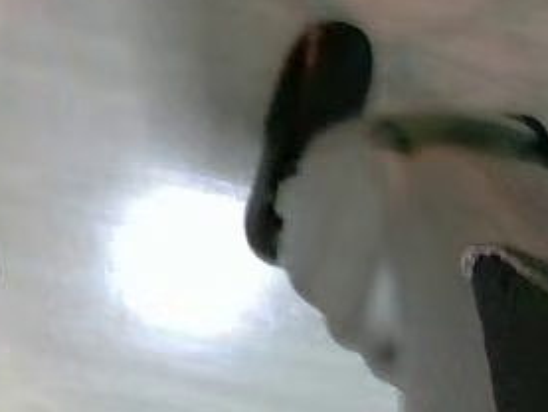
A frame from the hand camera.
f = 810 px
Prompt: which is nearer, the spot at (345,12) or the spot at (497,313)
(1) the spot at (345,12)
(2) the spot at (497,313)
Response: 2

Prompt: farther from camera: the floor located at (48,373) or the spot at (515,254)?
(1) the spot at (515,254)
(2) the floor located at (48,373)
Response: 2

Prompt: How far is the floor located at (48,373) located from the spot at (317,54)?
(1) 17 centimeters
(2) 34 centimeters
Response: 2

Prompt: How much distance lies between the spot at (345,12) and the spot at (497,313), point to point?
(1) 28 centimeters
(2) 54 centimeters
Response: 2

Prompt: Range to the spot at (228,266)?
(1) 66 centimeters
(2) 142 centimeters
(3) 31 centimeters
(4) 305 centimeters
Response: 1

